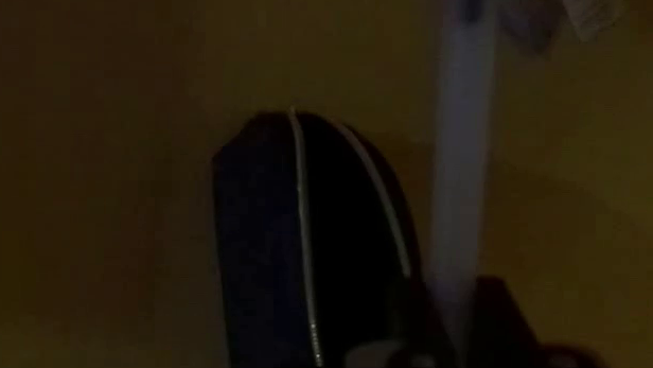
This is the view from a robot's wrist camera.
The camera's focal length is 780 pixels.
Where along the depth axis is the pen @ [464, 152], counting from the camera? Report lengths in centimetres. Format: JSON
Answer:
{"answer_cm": 15.7}
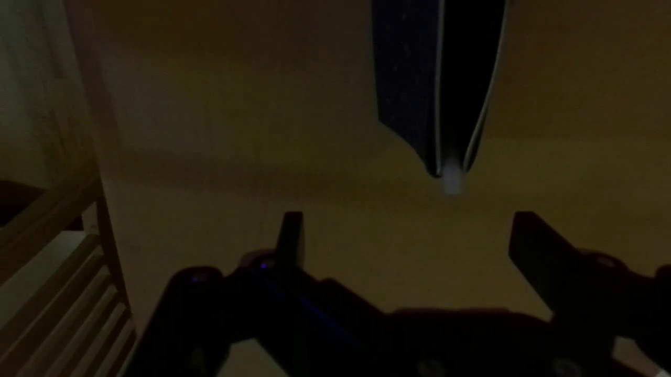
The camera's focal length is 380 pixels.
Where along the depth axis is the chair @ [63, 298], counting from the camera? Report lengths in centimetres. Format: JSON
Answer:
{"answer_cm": 58.1}
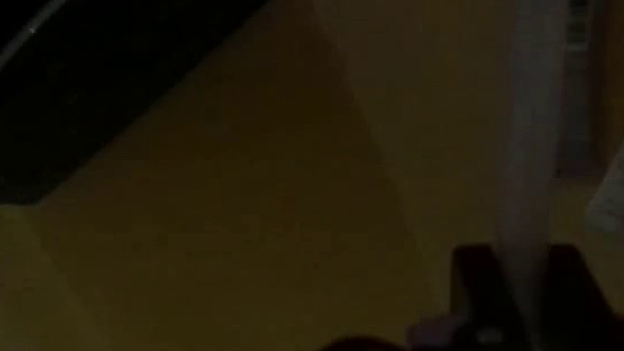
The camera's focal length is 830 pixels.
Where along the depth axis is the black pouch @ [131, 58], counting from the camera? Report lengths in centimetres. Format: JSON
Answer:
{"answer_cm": 29.2}
